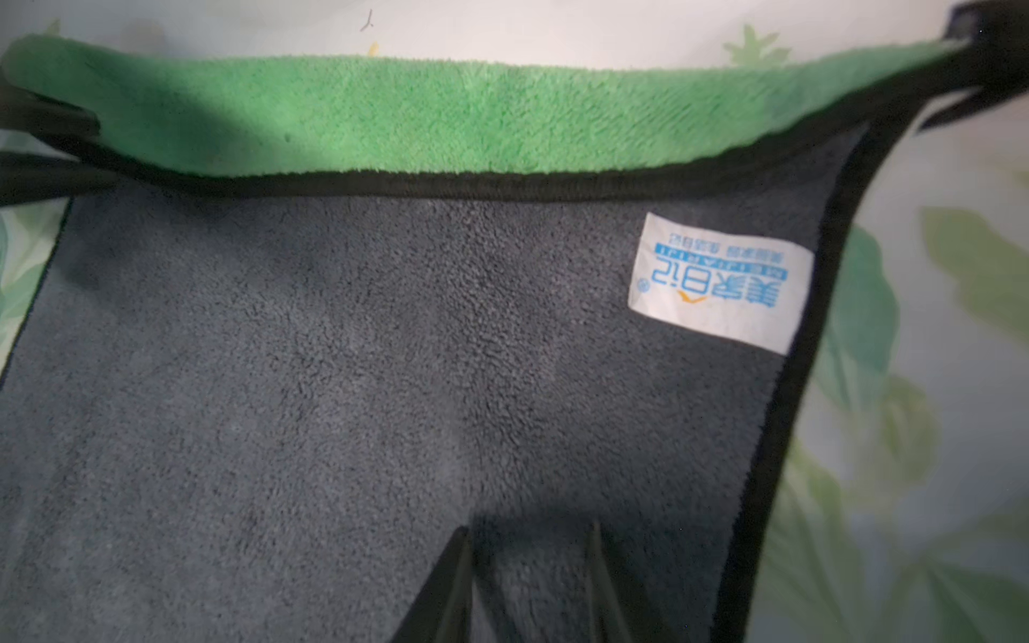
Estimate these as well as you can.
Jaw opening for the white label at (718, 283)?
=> I'd put it at 1.0 in.
